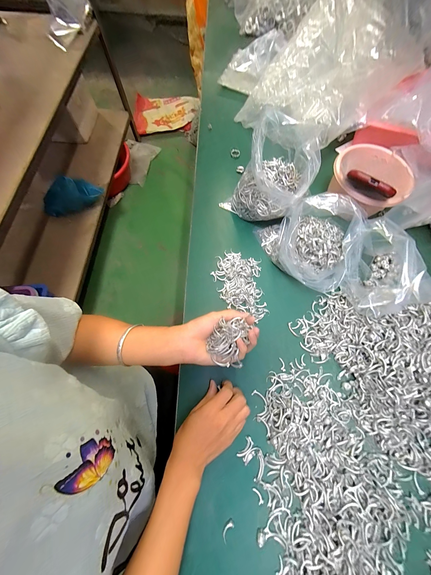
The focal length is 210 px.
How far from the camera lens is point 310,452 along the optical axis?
310mm

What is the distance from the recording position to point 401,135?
1.458 feet

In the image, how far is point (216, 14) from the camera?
0.730 metres

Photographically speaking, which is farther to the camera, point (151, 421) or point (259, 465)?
point (151, 421)

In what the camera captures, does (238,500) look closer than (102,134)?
Yes

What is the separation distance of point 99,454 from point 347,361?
1.223 ft

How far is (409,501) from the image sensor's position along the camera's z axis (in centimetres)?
29.9

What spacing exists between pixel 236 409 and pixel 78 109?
1.549m

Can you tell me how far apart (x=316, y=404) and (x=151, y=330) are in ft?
0.938

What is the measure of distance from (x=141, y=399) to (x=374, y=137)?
0.756 metres

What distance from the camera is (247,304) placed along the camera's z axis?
38.5 cm

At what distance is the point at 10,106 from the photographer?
0.760m

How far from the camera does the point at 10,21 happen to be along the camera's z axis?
86.4 cm

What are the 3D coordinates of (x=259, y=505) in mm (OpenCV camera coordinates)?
(62, 301, 288)

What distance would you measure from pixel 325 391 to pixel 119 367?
1.278 ft

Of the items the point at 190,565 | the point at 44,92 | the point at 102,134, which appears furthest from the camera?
the point at 102,134

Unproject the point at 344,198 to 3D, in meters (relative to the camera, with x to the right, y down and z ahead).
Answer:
(0.206, -0.141, 0.332)

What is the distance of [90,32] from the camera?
0.853 meters

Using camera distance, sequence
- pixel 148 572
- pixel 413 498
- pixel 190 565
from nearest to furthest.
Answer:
1. pixel 148 572
2. pixel 190 565
3. pixel 413 498

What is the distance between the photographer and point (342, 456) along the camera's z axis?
309 mm

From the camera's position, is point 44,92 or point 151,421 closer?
point 151,421

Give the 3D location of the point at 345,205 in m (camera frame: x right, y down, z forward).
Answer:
(0.211, -0.133, 0.337)

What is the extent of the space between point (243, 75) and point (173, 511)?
93.9 centimetres
